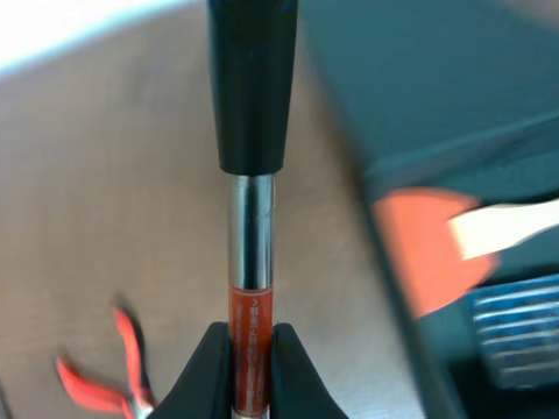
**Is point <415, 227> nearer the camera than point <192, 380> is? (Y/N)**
N.

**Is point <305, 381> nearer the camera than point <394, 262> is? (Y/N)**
Y.

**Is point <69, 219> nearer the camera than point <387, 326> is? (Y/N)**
N.

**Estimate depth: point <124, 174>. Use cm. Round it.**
Roughly 37 cm.

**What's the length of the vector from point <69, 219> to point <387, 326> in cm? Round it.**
Roughly 31 cm.

